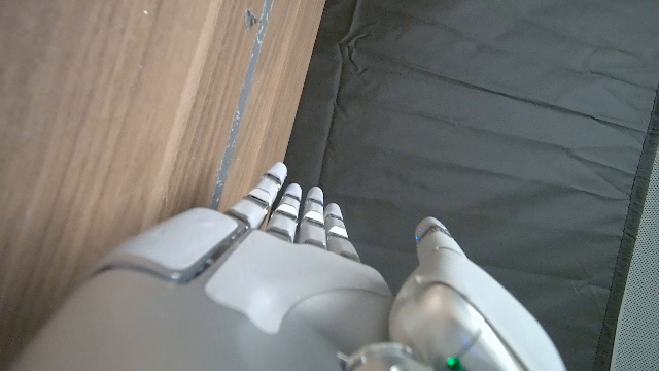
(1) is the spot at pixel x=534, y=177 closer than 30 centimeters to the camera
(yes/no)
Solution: No.
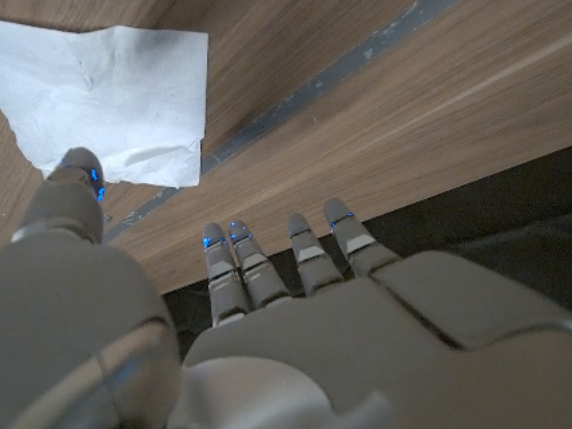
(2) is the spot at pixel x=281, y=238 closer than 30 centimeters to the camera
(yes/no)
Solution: No.
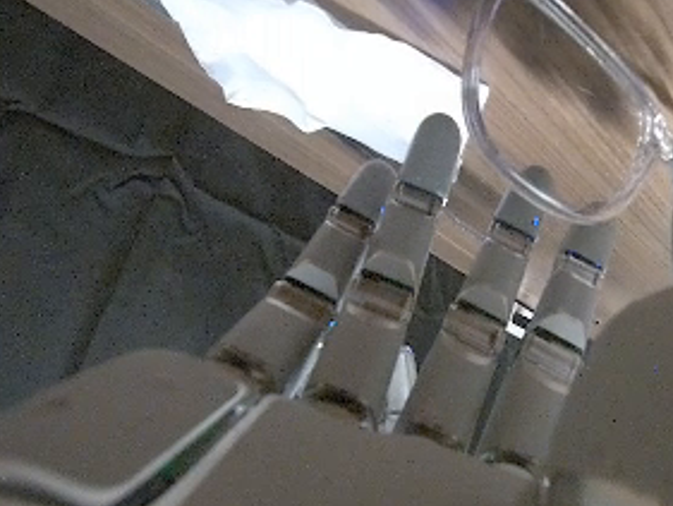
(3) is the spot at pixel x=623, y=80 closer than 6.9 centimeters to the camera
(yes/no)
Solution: No.
